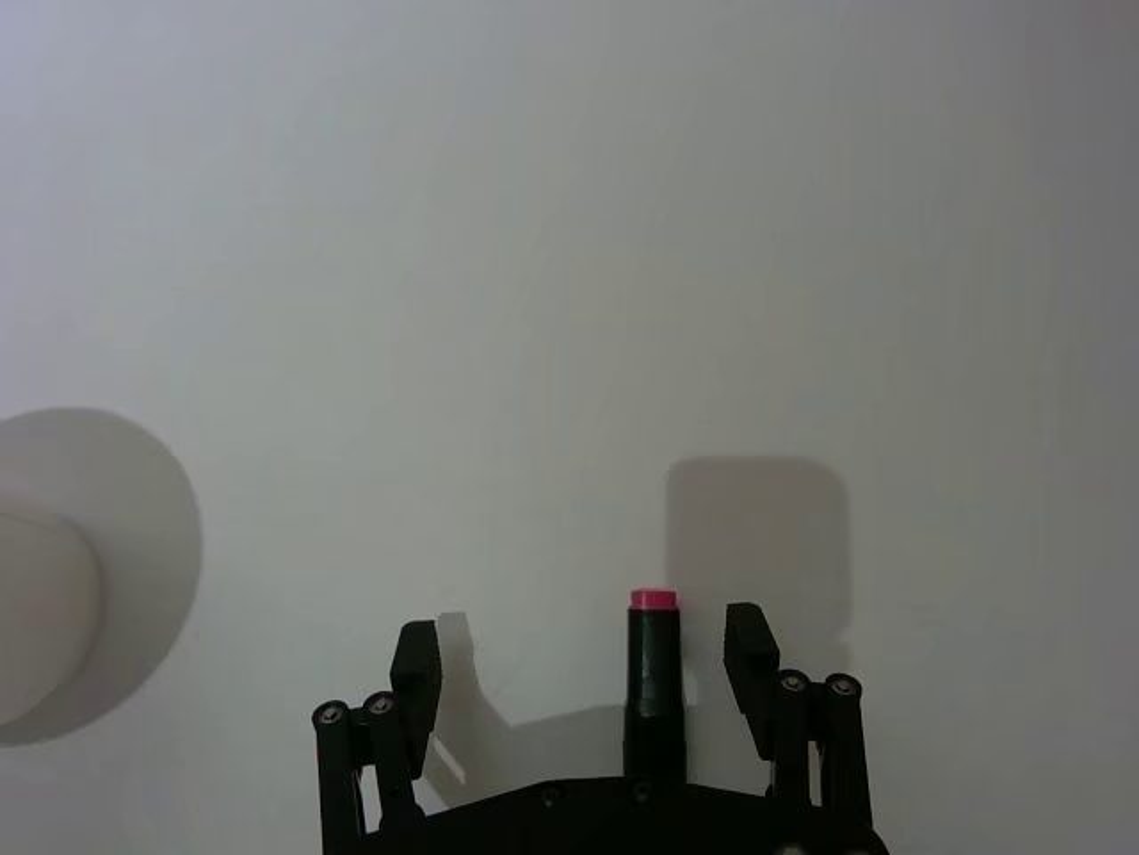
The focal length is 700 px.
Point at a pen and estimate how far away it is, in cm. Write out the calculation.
Pixel: (654, 684)
Opposite edges: (627, 687), (682, 687)
Size in pixels = 682 − 627 = 55 px
Physical size ≈ 1.5 cm
Depth = focal length × physical size ÷ size in pixels = 700 × 1.5 ÷ 55 = 19.1 cm
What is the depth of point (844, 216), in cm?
24.3
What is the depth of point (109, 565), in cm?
20.7
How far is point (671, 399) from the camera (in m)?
0.224
